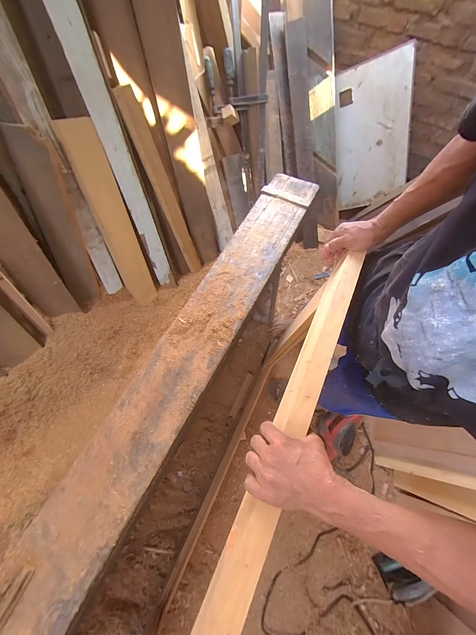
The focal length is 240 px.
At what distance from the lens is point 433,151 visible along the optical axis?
134.8 centimetres

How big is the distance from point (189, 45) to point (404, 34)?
0.993m

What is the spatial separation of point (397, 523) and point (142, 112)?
44.91 inches

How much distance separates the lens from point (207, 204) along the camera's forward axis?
1.138m

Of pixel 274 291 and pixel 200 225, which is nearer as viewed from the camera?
pixel 274 291

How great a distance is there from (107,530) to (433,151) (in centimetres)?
208.8

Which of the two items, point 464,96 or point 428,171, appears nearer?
point 428,171

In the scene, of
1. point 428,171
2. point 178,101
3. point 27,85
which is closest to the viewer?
point 428,171

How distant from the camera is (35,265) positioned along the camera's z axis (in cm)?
80.9

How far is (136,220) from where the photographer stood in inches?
37.85

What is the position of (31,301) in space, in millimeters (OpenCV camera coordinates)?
(-716, -56, 851)

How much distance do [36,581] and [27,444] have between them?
508 millimetres

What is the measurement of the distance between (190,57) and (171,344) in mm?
1248

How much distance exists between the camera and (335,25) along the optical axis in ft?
3.628

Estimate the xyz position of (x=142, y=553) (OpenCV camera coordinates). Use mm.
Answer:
(-374, 922, 957)

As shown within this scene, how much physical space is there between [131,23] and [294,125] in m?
0.762

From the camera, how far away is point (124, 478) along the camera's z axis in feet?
1.778

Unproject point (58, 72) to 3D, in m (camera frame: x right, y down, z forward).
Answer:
(-0.474, -0.646, 0.645)

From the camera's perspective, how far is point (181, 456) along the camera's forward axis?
108.1 centimetres

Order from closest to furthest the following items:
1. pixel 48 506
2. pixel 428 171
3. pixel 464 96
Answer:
pixel 428 171, pixel 48 506, pixel 464 96

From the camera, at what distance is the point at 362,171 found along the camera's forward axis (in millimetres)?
1474

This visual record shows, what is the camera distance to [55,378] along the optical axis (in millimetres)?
906

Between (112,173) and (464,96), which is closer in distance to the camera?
(112,173)
